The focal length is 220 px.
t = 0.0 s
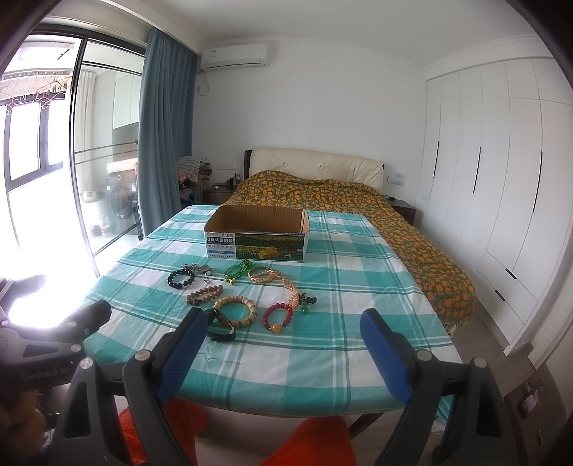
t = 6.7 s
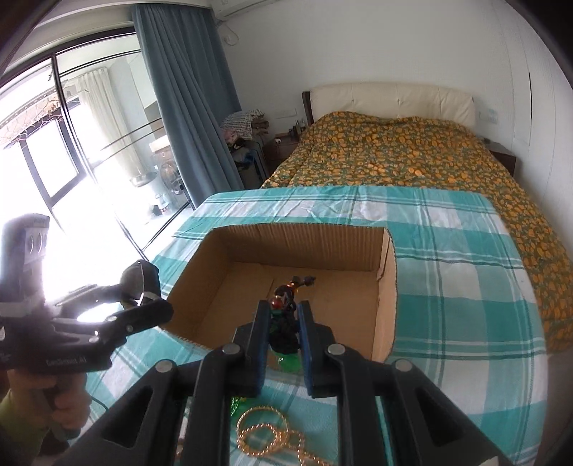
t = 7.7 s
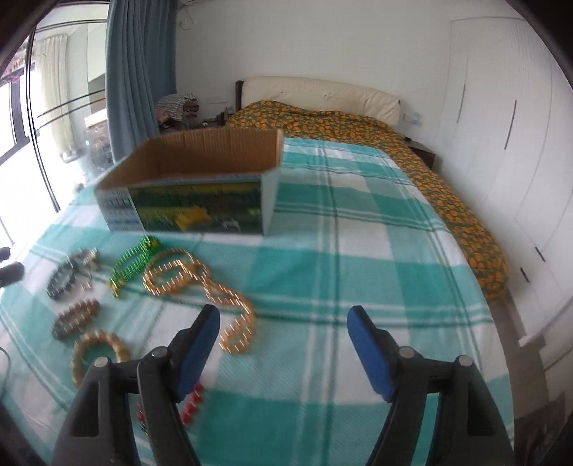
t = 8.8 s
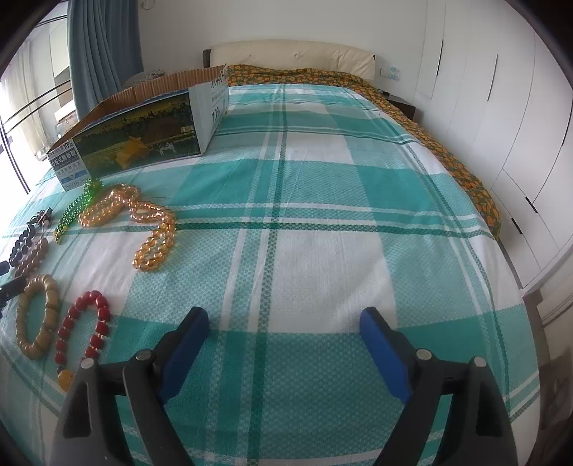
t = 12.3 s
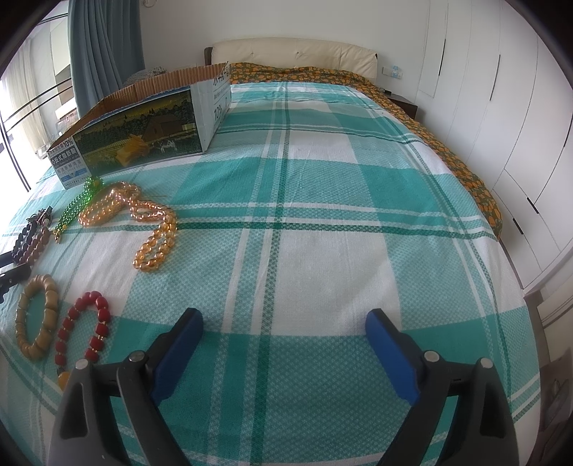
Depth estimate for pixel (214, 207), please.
roughly 17 cm

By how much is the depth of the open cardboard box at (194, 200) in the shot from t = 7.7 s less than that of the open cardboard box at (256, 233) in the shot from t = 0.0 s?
32 cm

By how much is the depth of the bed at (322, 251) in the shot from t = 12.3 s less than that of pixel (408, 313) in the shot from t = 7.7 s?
6 cm

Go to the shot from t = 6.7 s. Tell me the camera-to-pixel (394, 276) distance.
roughly 22 cm

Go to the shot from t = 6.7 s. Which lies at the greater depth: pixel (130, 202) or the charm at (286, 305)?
pixel (130, 202)

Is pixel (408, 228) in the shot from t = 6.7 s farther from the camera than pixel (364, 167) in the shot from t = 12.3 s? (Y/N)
Y

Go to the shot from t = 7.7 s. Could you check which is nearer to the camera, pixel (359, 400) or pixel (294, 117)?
pixel (359, 400)

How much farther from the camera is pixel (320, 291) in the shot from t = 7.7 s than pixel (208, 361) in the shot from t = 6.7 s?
16 cm

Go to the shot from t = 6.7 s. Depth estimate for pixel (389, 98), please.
roughly 147 cm

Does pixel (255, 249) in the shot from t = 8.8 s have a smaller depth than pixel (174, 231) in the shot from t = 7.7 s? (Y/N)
Y

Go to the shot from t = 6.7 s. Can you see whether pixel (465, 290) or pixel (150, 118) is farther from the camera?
pixel (150, 118)

